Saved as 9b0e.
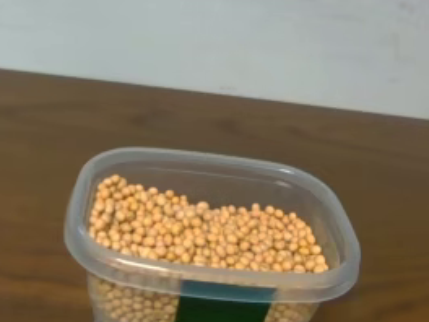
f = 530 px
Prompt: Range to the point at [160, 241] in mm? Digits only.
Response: 288

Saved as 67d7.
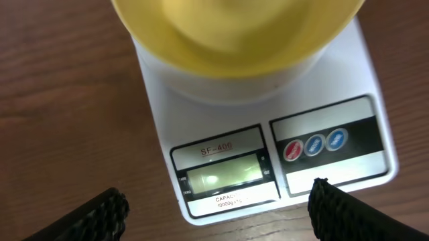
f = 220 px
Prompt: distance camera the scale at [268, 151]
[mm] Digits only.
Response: 149

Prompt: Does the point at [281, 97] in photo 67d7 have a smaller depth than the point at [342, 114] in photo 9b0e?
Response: yes

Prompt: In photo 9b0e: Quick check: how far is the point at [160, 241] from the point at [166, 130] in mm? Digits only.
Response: 256

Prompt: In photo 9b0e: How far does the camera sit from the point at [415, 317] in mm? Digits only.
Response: 363

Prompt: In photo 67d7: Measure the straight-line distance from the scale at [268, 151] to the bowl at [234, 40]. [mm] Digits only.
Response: 76

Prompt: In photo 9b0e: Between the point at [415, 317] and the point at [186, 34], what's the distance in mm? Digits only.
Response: 382

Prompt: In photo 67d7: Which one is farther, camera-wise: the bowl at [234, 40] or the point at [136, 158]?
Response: point at [136, 158]

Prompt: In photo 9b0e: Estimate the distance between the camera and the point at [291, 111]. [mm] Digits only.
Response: 631

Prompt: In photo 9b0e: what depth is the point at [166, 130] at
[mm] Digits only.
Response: 532

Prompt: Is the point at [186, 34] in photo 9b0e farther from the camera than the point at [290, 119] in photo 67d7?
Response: yes

